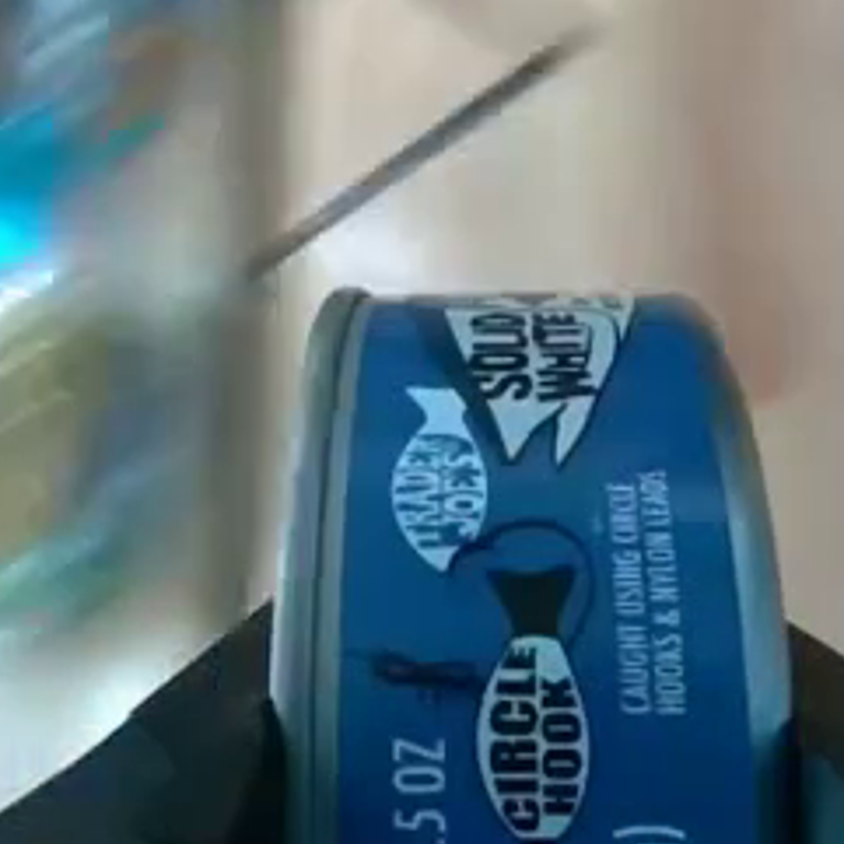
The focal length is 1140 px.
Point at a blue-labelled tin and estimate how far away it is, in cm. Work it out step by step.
Position in the image: (534, 698)
Endpoints: (278, 674), (786, 674)
Apparent size = 786 − 278 = 508 px
True size ≈ 3.4 cm
Depth = focal length × true size ÷ apparent size = 1140 × 3.4 ÷ 508 = 7.6 cm
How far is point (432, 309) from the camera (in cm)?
9.6
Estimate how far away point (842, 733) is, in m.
0.072
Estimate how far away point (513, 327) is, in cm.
9.3
